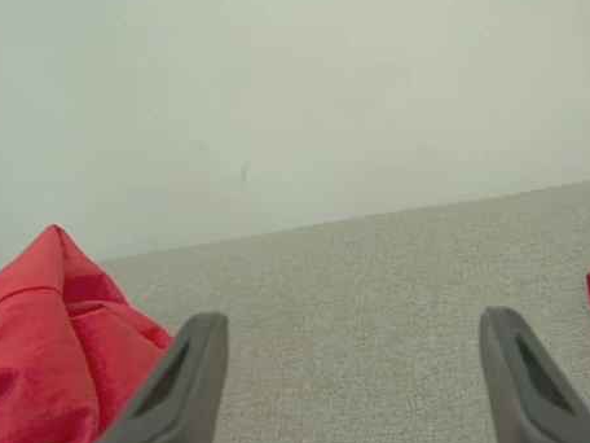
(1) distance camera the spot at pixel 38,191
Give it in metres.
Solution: ~0.688m
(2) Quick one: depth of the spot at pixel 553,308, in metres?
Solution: ~0.304m
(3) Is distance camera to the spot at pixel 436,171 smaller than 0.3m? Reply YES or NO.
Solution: NO
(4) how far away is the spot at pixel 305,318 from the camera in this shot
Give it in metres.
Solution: ~0.348m
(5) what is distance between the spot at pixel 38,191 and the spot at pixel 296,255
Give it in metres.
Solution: ~0.368m
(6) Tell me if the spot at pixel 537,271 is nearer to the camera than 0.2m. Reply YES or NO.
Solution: NO
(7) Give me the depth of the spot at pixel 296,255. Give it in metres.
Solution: ~0.432m
